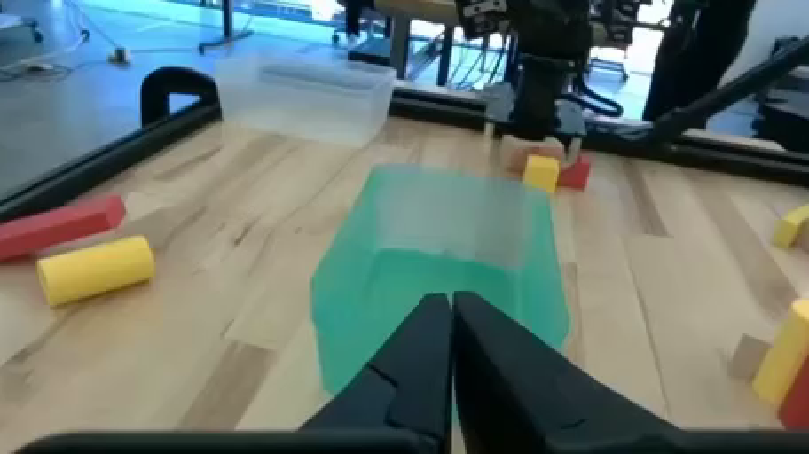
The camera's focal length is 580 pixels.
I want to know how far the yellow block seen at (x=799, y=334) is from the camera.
31.5 centimetres

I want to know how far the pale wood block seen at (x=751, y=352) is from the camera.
34.8 centimetres

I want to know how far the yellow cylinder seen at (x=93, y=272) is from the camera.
34.5 centimetres

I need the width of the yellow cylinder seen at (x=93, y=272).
2.8 centimetres

